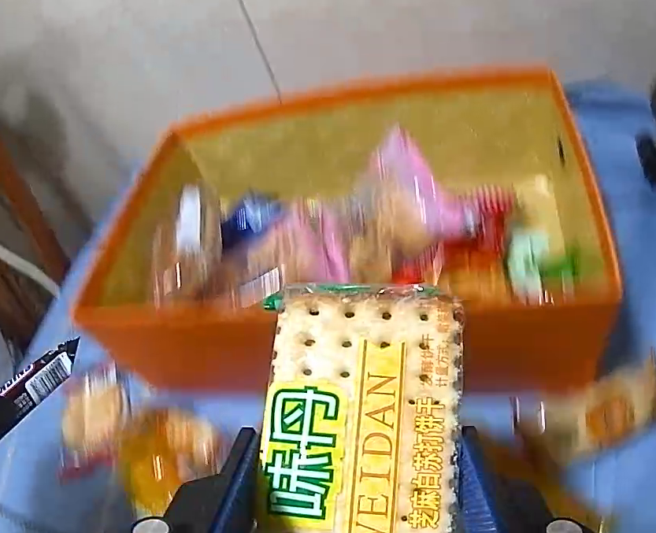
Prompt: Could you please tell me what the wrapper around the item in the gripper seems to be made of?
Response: It seems to be made of thin, clear plastic with printing on it.

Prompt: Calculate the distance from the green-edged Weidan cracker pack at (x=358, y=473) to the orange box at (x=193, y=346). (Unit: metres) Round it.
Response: 0.21 metres or so.

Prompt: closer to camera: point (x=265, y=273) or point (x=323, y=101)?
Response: Point (x=265, y=273) is closer to the camera.

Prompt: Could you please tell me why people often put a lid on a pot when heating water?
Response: A lid keeps heat from escaping, so the water boils sooner.

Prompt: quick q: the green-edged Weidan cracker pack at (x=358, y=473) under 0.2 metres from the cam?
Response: yes

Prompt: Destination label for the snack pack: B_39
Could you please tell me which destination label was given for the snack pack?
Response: The destination label given is B_39.

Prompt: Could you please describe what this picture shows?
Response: A gripper holds a packaged cracker in front of an open orange box of assorted wrapped items, with more packets lying around it on a blue surface.

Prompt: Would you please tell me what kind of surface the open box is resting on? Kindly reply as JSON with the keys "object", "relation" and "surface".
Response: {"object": "open box", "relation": "on", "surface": "blue cloth-like surface"}

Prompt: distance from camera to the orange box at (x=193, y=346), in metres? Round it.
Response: It's roughly 0.29 metres from the lens.

